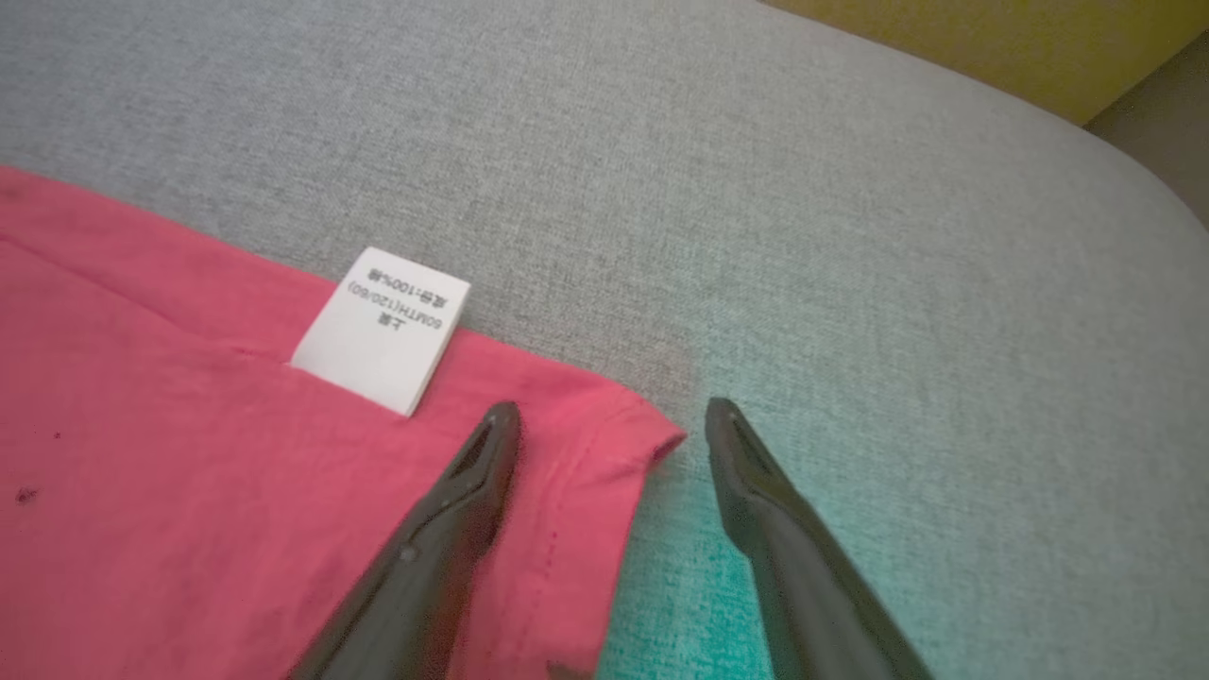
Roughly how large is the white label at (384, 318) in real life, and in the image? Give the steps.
Real size ≈ 3.1 cm
Edge pixels: (350, 391), (411, 261)
Size in pixels = √((411 - 350)² + (391 - 261)²) = 144 px
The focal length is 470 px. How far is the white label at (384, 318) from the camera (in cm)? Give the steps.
Depth = focal length × real size / size in pixels = 470 × 3.1 / 144 = 10.1 cm
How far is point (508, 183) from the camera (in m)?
0.127
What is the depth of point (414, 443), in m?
0.096
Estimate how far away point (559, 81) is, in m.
0.147
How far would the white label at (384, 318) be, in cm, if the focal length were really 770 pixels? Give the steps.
Depth = focal length × real size / size in pixels = 770 × 3.1 / 144 = 16.6 cm
